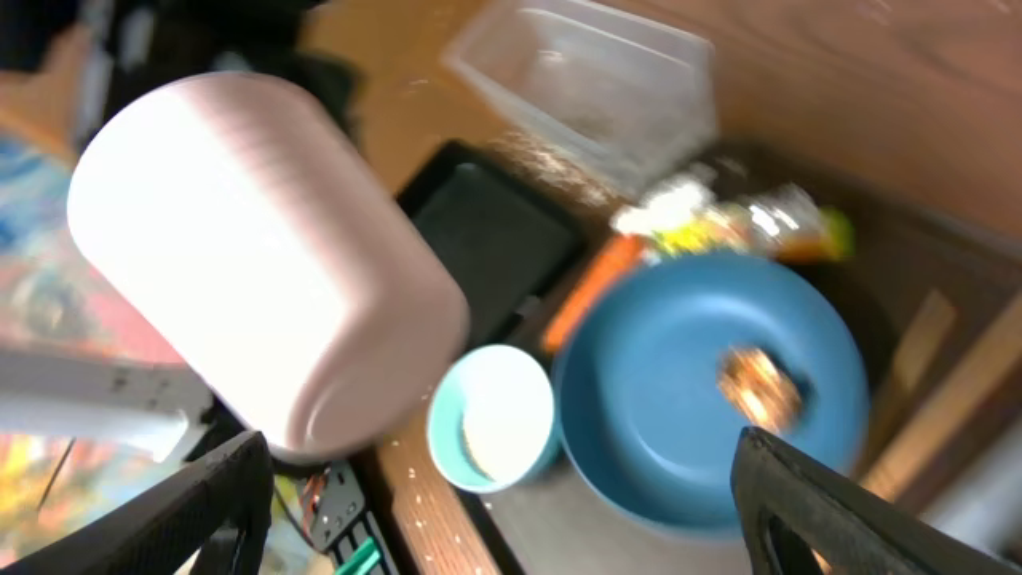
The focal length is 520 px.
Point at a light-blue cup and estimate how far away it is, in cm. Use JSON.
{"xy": [499, 372], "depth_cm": 46.4}
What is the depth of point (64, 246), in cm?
82.9
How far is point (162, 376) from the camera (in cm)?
42.6
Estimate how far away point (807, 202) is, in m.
0.41
